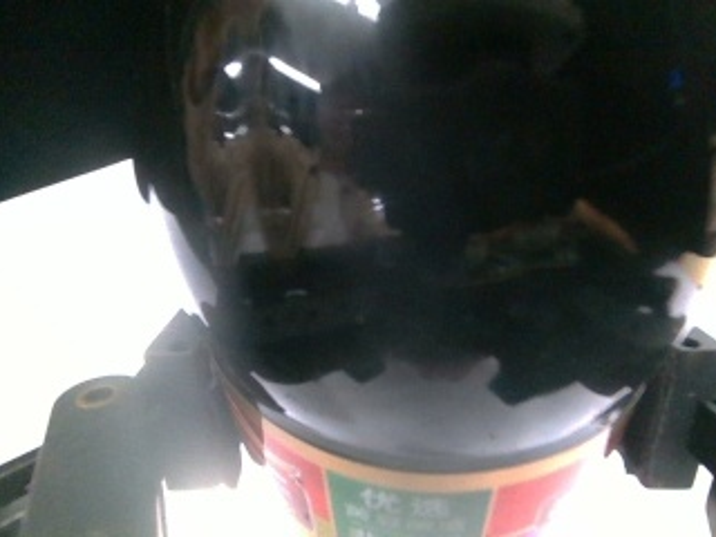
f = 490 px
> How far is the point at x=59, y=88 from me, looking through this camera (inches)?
16 inches.
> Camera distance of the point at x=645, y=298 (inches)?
2 inches.
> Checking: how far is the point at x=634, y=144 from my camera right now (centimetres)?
4 centimetres.
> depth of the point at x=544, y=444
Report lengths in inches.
2 inches.
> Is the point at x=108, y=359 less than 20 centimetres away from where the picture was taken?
No.
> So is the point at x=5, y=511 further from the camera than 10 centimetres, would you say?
No.
